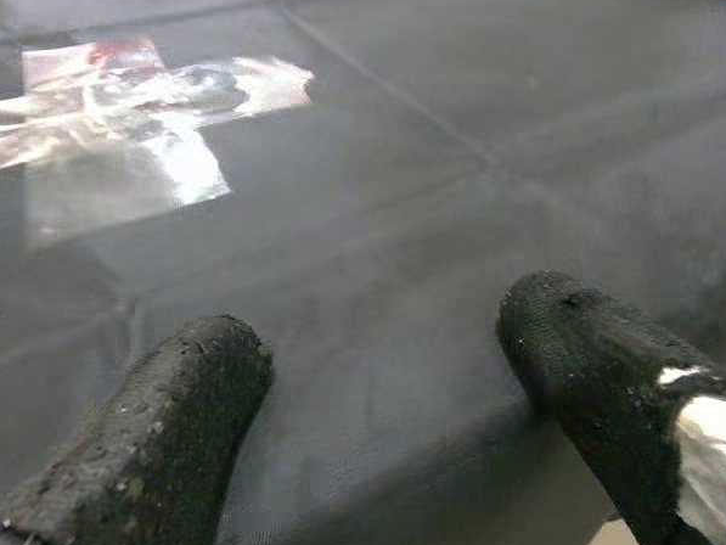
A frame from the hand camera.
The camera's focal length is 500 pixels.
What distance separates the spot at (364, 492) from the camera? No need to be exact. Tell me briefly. In camera coordinates, the spot at (364, 492) has a depth of 4in.
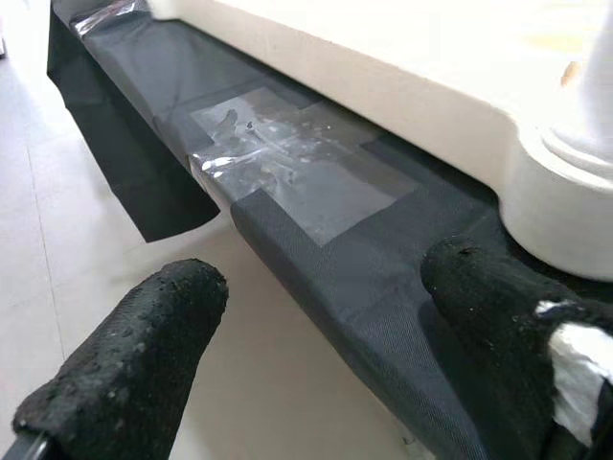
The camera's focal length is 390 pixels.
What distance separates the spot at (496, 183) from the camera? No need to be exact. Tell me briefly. In camera coordinates, the spot at (496, 183) has a depth of 6in.
